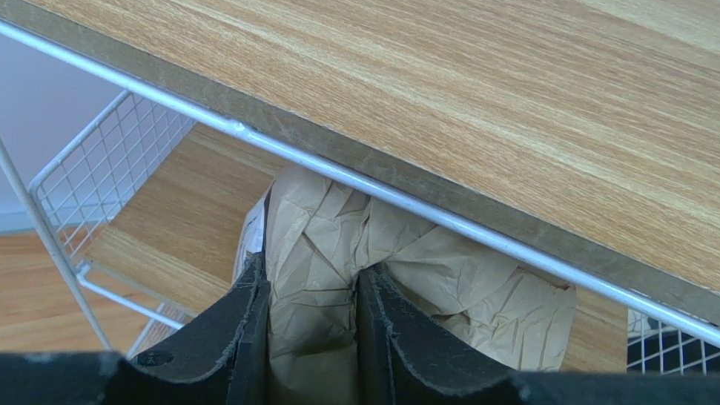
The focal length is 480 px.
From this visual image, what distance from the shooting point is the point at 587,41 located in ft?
0.47

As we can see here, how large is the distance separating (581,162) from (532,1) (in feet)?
0.21

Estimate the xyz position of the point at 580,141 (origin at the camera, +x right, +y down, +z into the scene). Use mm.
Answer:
(50, -14, 115)

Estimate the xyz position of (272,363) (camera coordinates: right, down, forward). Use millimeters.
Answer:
(-20, 36, 105)

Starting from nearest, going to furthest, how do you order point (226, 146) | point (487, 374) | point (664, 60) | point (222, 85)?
1. point (487, 374)
2. point (222, 85)
3. point (664, 60)
4. point (226, 146)

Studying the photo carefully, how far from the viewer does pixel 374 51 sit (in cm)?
11.7

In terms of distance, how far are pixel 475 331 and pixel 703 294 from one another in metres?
0.06

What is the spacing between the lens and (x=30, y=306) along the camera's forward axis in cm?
44.5

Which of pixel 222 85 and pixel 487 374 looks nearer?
pixel 487 374

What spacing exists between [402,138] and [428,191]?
0.041 feet

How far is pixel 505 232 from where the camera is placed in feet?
0.34

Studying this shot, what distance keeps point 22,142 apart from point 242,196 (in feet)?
1.02

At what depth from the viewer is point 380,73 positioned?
0.371ft

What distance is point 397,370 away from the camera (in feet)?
0.24

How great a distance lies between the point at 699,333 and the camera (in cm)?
10.6

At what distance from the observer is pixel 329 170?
106 millimetres

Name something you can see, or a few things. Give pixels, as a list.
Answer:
- tan wrapped roll (464, 293)

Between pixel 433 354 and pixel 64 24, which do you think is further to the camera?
pixel 64 24
